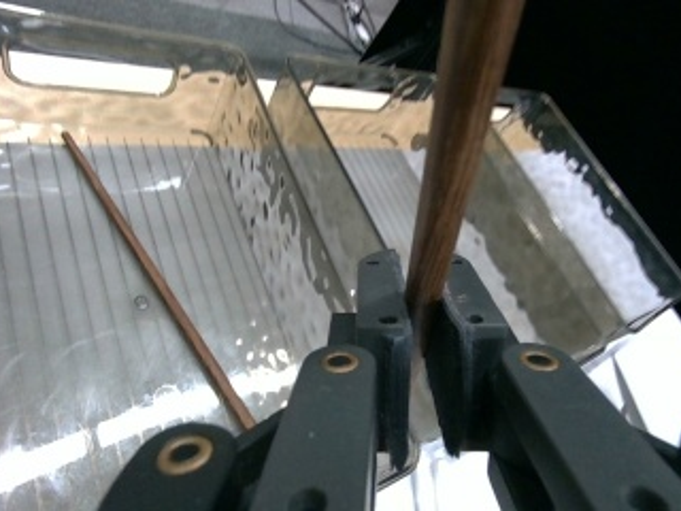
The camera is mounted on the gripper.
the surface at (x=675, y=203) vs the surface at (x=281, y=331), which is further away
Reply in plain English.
The farther one is the surface at (x=675, y=203).

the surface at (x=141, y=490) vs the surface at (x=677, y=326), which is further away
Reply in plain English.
The farther one is the surface at (x=677, y=326).

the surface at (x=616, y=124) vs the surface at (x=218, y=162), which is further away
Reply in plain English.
The farther one is the surface at (x=616, y=124).

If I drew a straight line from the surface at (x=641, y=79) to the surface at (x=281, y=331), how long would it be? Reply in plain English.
They're about 42.2 inches apart.

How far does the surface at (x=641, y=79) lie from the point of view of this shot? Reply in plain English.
Somewhere near 38.2 inches.

